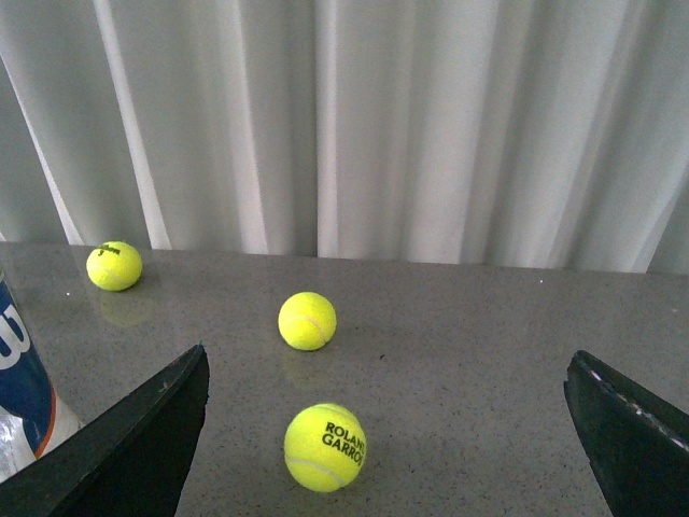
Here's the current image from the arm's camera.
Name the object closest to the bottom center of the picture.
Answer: A yellow tennis ball
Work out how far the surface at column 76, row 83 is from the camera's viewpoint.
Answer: The camera is 23.8 inches from the surface at column 76, row 83.
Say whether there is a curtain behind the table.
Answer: Yes, there is.
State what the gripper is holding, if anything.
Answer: Nothing; it is empty.
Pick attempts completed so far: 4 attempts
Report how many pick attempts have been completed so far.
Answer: 4 attempts have been completed so far.
